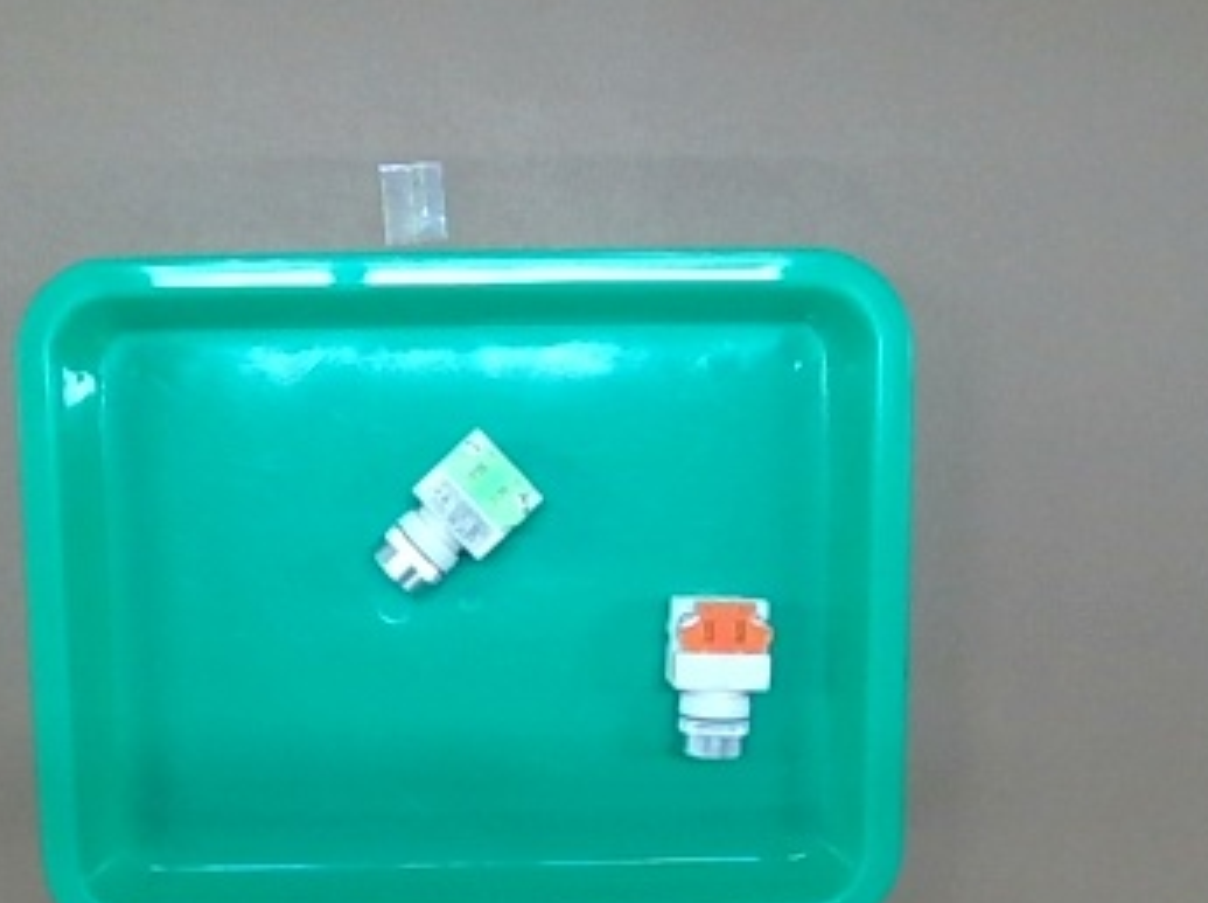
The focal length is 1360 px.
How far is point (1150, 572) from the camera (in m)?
0.541
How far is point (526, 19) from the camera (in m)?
0.510
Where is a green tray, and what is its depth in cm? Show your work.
Location: (264, 750)
Endpoints: (29, 605), (904, 594)
Apparent size = sqrt((904 - 29)^2 + (605 - 594)^2) = 875 px
Physical size ≈ 32.8 cm
Distance from the camera = focal length * physical size / apparent size = 1360 * 32.8 / 875 = 51.0 cm
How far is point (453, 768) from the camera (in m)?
0.546
